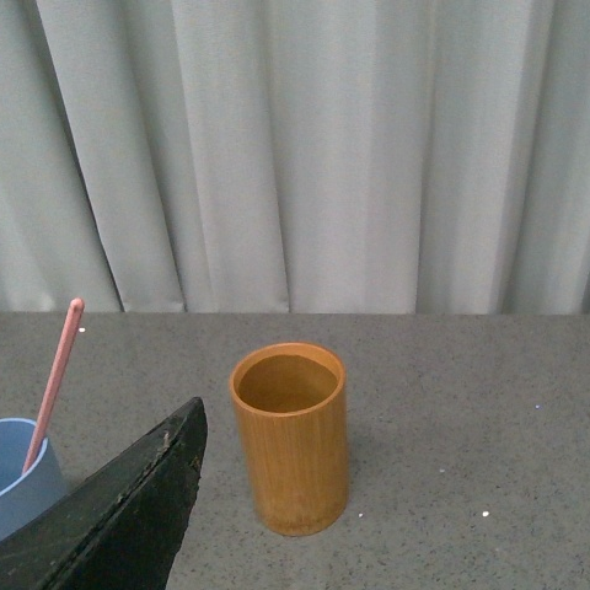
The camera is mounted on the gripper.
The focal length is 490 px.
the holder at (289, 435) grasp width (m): 0.077
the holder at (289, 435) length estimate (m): 0.148
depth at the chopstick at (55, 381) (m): 0.283
